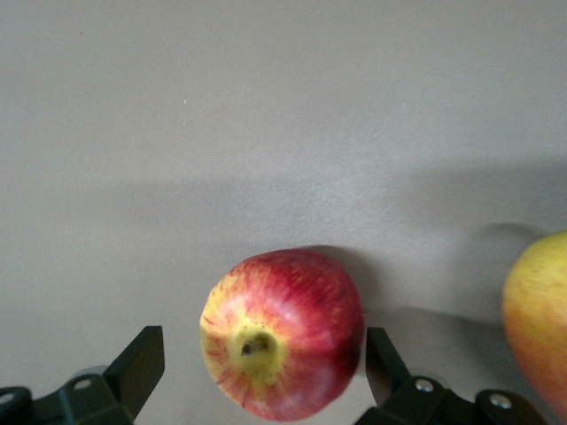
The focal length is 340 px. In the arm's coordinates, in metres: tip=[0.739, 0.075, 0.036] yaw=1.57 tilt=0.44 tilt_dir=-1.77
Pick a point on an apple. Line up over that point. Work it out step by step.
Apple: at (282, 334)
Where the gripper would land: (264, 346)
Offset right in the image: about 0.023 m
Offset up in the image: about 0.017 m
Image right, in the arm's axes = (cos(yaw), sin(yaw)) = (cos(1.57), sin(1.57)) = (0.001, 1.000)
Image up, in the arm's axes = (-sin(yaw), cos(yaw)) = (-1.000, 0.001)
Move = offset right * image right + offset up * image up = 0.023 * (0.001, 1.000) + 0.017 * (-1.000, 0.001) = (-0.017, 0.023) m
Target = tip + move = (0.739, 0.075) + (-0.017, 0.023) = (0.722, 0.098) m
Distance to move = sqrt((-0.017)^2 + 0.023^2) = 0.029 m
Lined up to begin with (within 0.02 m)? 0.029 >= 0.02, so no
